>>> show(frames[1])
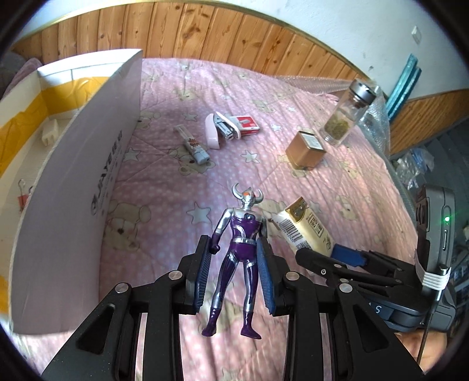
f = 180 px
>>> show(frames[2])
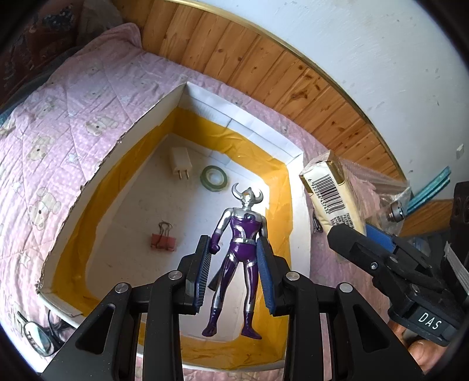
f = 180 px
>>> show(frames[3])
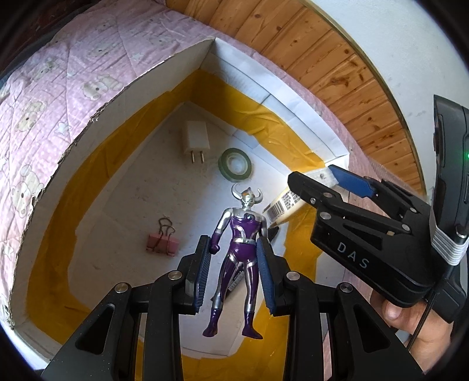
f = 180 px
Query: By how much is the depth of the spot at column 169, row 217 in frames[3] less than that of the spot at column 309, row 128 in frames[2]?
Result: 41.5 centimeters
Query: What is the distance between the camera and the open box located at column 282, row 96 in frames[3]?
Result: around 17.8 centimeters
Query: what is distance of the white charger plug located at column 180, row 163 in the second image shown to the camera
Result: around 27.8 centimeters
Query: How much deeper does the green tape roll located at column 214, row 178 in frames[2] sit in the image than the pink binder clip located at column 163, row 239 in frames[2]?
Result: around 9.3 centimeters
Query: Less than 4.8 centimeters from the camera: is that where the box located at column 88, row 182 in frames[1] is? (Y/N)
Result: N
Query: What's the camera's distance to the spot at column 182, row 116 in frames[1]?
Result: around 28.4 centimeters
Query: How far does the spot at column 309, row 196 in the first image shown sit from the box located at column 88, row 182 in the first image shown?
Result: around 28.5 centimeters
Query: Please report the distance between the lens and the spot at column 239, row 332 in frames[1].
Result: around 14.0 centimeters
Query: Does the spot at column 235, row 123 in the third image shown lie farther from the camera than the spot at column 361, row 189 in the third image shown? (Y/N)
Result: Y
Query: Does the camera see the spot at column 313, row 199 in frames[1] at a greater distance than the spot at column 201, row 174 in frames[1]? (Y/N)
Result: Y
